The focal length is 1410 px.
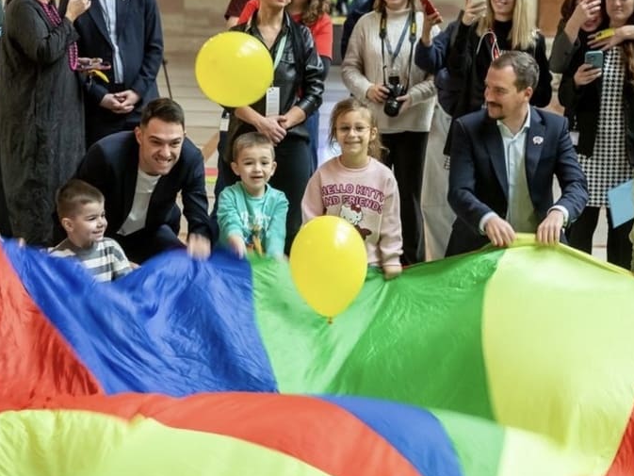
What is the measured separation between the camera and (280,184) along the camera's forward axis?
566 centimetres

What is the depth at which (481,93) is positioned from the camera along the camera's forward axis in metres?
5.90

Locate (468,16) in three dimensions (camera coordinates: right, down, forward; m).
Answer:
(0.64, -0.93, 5.97)

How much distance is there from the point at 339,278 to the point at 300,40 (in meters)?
1.67

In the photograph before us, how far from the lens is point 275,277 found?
15.1 ft

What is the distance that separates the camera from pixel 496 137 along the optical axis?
5082mm

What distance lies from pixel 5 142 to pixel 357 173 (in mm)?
1624

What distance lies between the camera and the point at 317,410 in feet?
11.3

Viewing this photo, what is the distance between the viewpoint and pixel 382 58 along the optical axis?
6154 mm

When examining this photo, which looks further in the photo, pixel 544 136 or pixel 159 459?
pixel 544 136

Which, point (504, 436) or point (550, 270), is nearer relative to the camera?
point (504, 436)

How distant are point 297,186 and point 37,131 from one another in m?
1.08

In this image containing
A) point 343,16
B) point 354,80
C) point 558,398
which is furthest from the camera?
point 343,16

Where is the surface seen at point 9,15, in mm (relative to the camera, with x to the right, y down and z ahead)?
(-1244, -901, 5657)

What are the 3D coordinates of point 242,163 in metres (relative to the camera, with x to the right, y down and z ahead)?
(-0.26, -0.26, 5.00)

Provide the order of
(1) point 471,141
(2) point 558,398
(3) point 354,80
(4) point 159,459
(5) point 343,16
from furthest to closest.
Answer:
(5) point 343,16 → (3) point 354,80 → (1) point 471,141 → (2) point 558,398 → (4) point 159,459

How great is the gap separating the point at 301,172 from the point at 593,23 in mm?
1358

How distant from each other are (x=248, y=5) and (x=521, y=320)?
226cm

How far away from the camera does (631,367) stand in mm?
3931

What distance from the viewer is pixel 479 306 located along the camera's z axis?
433 cm

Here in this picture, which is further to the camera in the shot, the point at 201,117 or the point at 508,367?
the point at 201,117

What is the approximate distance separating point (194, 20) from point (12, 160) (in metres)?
9.92

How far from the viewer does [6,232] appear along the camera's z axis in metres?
6.30
